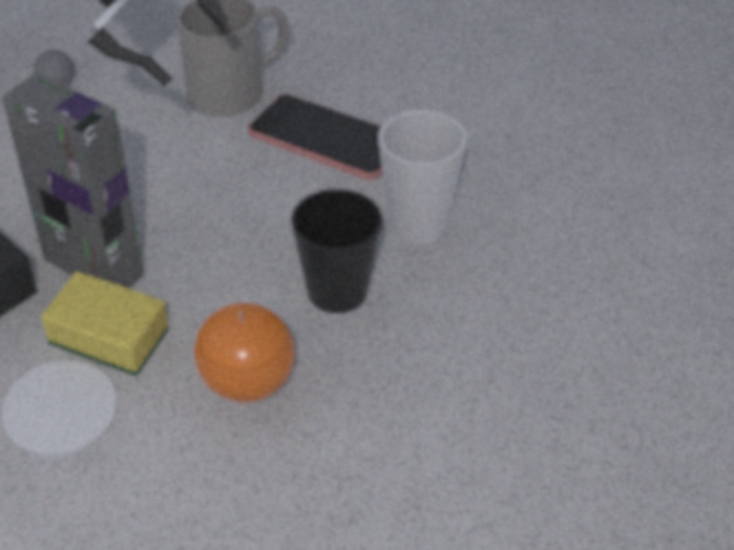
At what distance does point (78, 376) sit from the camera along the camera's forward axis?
0.885 metres

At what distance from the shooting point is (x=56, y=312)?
88.8cm

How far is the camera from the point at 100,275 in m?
0.932

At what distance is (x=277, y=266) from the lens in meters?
0.977

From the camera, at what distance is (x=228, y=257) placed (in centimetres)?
98.3

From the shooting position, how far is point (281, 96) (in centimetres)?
112.5

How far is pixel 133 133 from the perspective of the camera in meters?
1.098

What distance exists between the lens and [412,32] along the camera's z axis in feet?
3.975

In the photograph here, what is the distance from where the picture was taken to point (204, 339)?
843 mm
